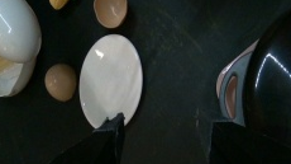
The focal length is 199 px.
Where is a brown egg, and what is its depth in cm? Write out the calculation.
Location: (60, 83)
Opposite edges: (45, 82), (76, 82)
Size in the image = 76 - 45 = 31 px
Real size: about 4.4 cm
Depth = focal length * real size / size in the image = 199 * 4.4 / 31 = 28.2 cm
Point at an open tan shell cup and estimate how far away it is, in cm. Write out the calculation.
Location: (110, 4)
Opposite edges: (94, 5), (127, 5)
Size in the image = 127 - 94 = 33 px
Real size: about 4.6 cm
Depth = focal length * real size / size in the image = 199 * 4.6 / 33 = 27.7 cm
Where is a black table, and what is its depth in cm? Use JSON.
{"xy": [179, 36], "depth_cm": 24.9}
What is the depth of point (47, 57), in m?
0.341
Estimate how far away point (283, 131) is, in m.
0.142
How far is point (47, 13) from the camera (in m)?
0.349
